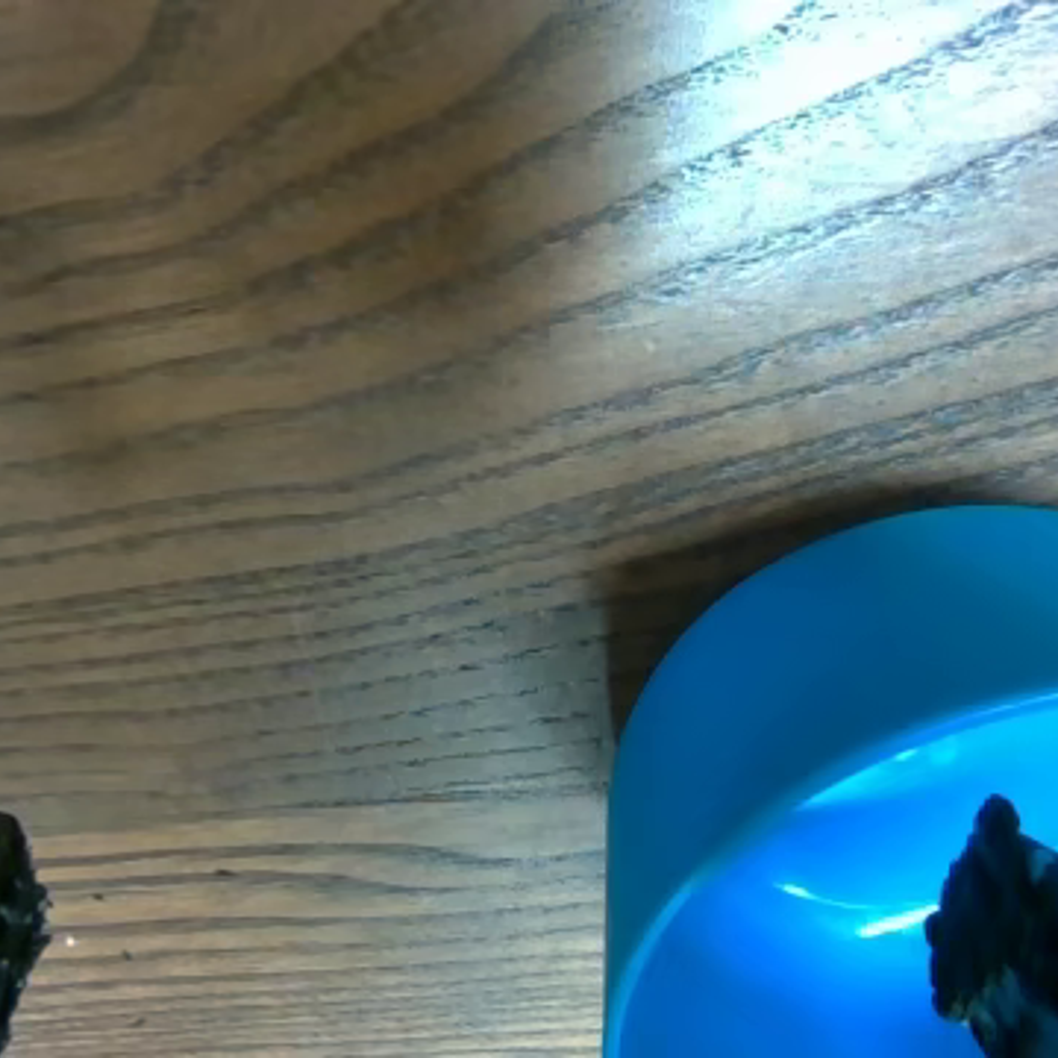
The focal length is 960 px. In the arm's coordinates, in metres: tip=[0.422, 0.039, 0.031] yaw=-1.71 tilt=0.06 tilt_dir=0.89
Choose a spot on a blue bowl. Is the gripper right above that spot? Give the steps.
Blue bowl: at (977, 650)
Spot straight below the gripper: (514, 669)
Error right in the picture ≈ 0.039 m
Error up in the picture ≈ 0.029 m
Picture right, in the arm's axes = (cos(yaw), sin(yaw)) = (cos(-1.71), sin(-1.71)) = (-0.139, -0.990)
Picture up, in the arm's axes = (-sin(yaw), cos(yaw)) = (0.990, -0.139)
Move = error right × picture right + error up × picture up = 0.039 × (-0.139, -0.990) + 0.029 × (0.990, -0.139) = (0.023, -0.043) m
New position = tip + move = (0.422, 0.039) + (0.023, -0.043) = (0.445, -0.004) m
Length of the move = √(0.023² + (-0.043)²) = 0.049 m
Lined up (within 0.02 m)? 0.049 ≥ 0.02, so no
